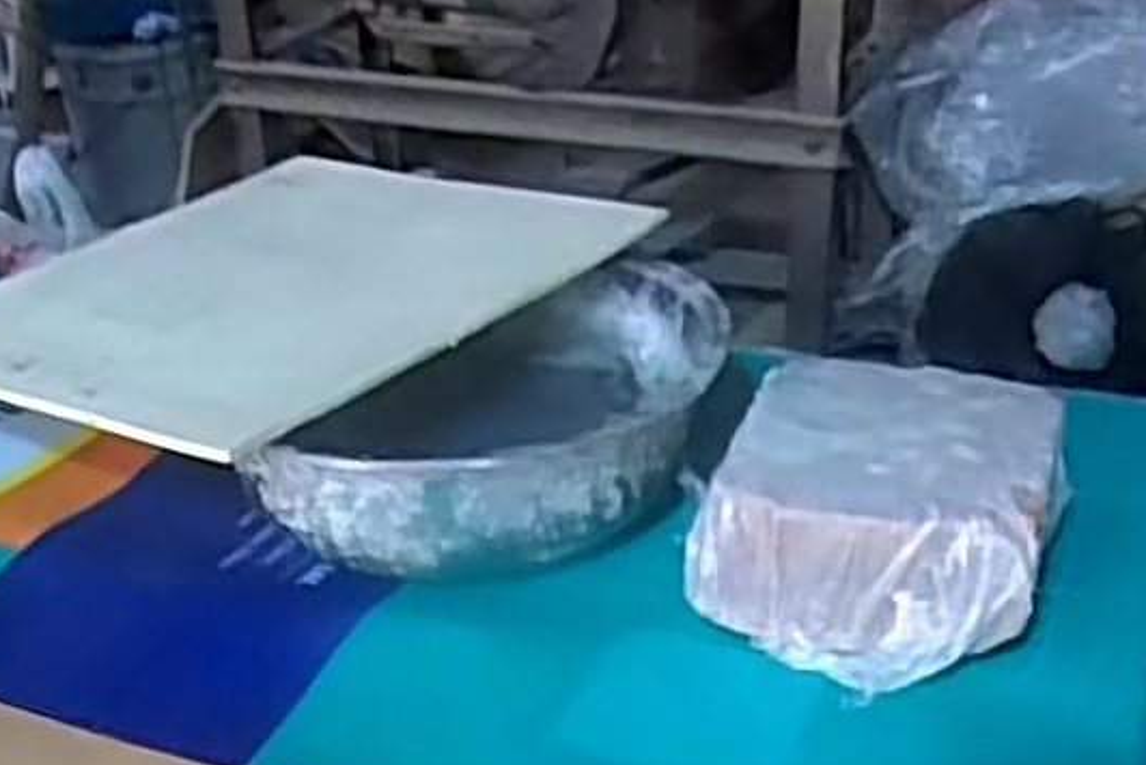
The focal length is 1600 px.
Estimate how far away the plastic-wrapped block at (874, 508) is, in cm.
59.9
